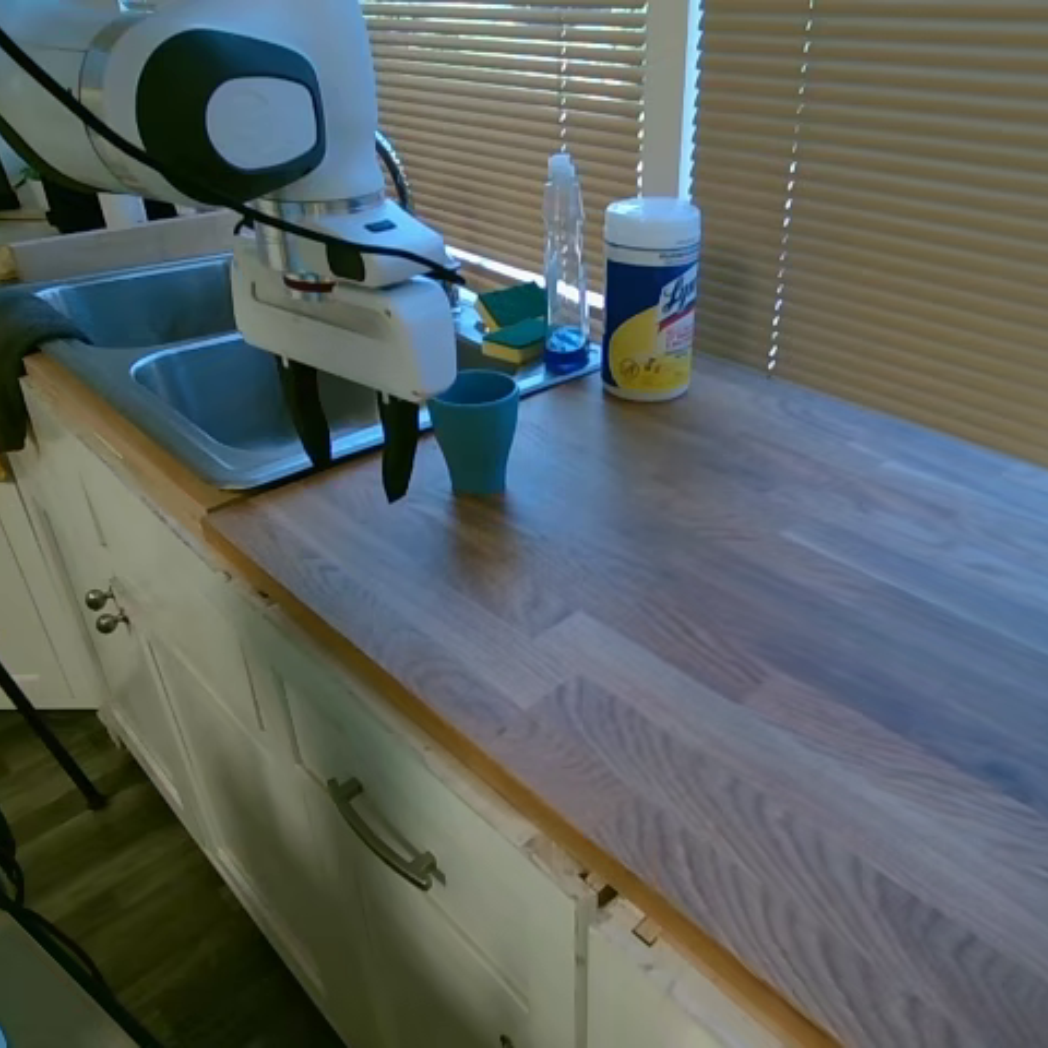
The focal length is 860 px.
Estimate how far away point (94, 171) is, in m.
0.476
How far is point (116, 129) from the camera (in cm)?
43.8
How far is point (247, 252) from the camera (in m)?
0.612
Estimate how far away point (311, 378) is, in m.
0.659
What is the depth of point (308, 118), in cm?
47.6
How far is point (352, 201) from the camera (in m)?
0.539
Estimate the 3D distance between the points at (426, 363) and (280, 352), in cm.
16.0
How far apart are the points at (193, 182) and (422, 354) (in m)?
0.161
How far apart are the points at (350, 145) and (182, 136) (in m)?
0.119
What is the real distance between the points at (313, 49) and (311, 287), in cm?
14.2
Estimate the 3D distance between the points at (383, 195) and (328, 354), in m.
0.116
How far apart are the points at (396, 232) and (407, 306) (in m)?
0.051
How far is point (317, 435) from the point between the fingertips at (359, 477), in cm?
4.8
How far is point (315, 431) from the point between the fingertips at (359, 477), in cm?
5.0
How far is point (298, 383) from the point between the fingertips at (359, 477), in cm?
8.4
